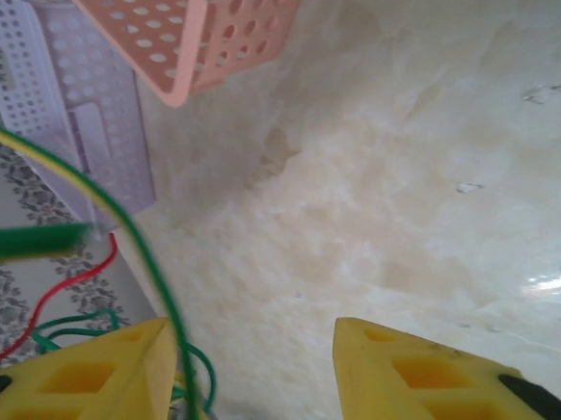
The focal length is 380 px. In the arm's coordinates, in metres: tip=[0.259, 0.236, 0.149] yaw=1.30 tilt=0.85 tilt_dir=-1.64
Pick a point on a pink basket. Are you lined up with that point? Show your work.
Pink basket: at (185, 39)
Going straight down, the gripper lands at: (482, 154)
Offset right in the image ≈ -0.106 m
Offset up in the image ≈ 0.044 m
Image right, in the arm's axes = (cos(yaw), sin(yaw)) = (cos(1.30), sin(1.30)) = (0.267, 0.964)
Image up, in the arm's axes = (-sin(yaw), cos(yaw)) = (-0.964, 0.267)
Move = offset right × image right + offset up × image up = -0.106 × (0.267, 0.964) + 0.044 × (-0.964, 0.267) = (-0.071, -0.090) m
Goal = tip + move = (0.259, 0.236) + (-0.071, -0.090) = (0.188, 0.146) m
Length of the move = √((-0.071)² + (-0.090)²) = 0.115 m
Lined up (within 0.02 m)? 0.115 ≥ 0.02, so no
